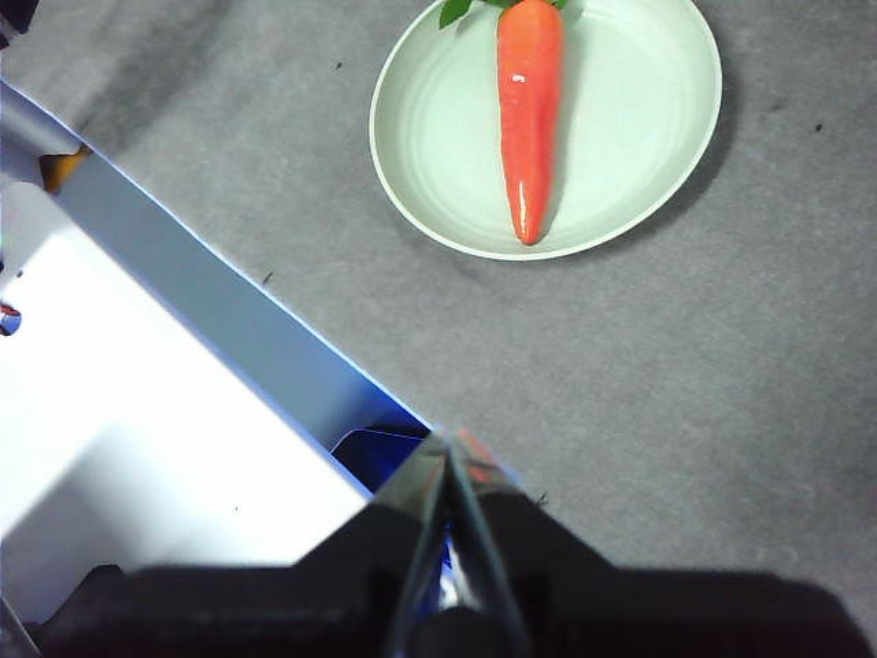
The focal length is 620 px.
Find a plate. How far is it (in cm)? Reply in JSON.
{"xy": [631, 124], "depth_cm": 35.5}
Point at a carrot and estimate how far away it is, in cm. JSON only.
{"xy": [530, 110], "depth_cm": 34.1}
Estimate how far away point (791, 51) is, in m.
0.346
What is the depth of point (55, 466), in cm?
39.7
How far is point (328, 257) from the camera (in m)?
0.388
